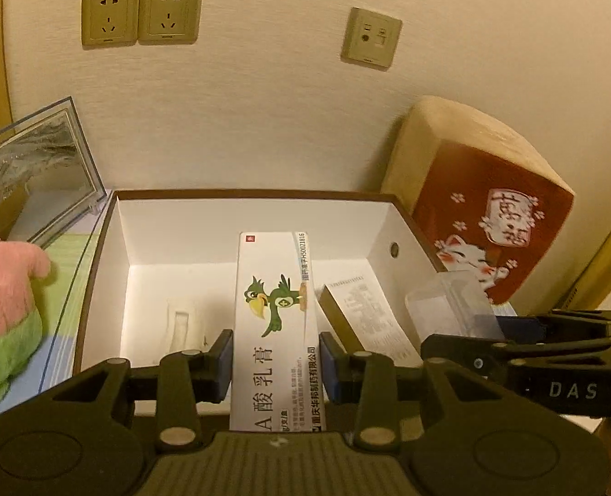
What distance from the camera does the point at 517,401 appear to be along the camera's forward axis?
0.211ft

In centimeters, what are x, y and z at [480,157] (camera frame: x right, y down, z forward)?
(20.4, -10.4, 34.9)

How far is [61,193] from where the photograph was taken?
0.392 metres

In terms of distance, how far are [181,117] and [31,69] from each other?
263 millimetres

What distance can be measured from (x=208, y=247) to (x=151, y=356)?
0.153 metres

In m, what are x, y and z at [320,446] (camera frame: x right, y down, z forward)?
(0.003, 0.038, 0.057)

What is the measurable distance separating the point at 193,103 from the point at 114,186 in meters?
0.199

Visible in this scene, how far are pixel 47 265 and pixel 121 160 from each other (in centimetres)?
23.3

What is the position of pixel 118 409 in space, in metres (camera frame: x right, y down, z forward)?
(-0.044, 0.039, 0.066)

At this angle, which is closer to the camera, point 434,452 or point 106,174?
point 434,452

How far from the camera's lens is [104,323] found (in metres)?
0.265

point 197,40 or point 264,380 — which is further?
point 197,40

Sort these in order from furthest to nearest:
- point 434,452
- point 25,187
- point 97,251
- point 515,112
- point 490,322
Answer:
point 515,112
point 25,187
point 97,251
point 490,322
point 434,452

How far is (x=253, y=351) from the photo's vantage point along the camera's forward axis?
0.455ft

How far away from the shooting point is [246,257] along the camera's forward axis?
0.170m

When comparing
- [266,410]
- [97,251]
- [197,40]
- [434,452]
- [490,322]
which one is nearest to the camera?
[434,452]

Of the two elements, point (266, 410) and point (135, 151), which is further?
point (135, 151)

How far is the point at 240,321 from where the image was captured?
0.147 m

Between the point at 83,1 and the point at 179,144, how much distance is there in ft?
0.925

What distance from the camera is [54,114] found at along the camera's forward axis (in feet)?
1.164

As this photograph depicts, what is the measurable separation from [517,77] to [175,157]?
2.183ft

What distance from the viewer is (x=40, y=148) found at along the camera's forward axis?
1.124ft

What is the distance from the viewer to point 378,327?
36.9 centimetres
